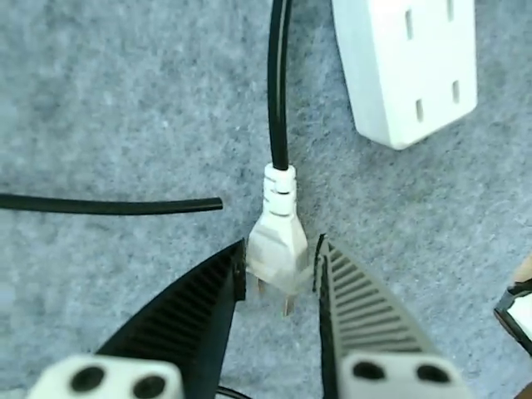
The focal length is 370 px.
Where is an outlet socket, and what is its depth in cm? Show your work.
Location: (408, 61)
Edges: (344, 75), (476, 71)
Span in the image = sqrt((476 - 344)^2 + (75 - 71)^2) = 132 px
Real span: about 3.4 cm
Distance from the camera = focal length * real span / span in the image = 370 * 3.4 / 132 = 9.5 cm
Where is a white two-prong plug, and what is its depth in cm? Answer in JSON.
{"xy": [278, 248], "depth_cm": 11.6}
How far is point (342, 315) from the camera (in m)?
0.091
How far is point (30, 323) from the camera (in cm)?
11.9
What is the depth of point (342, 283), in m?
0.102
